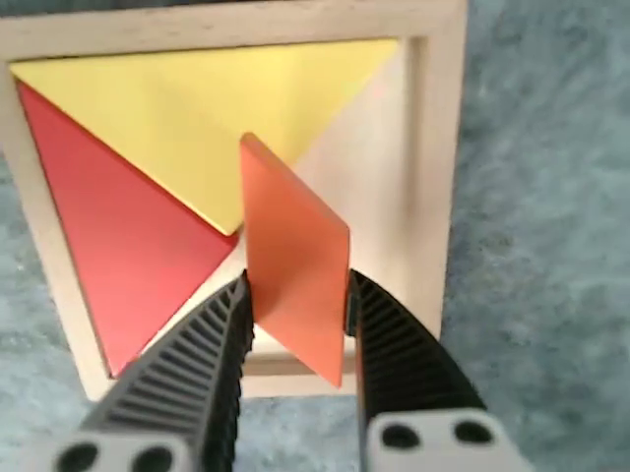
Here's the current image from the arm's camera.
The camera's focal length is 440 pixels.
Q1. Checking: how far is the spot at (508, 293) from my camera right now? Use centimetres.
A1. 14.7

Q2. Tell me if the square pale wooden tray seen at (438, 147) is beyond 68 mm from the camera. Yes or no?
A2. Yes

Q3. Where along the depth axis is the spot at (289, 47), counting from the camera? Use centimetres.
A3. 10.7

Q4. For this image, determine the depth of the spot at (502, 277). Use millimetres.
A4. 145

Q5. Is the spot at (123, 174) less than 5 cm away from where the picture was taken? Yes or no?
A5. No

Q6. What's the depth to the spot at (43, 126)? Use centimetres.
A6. 11.6

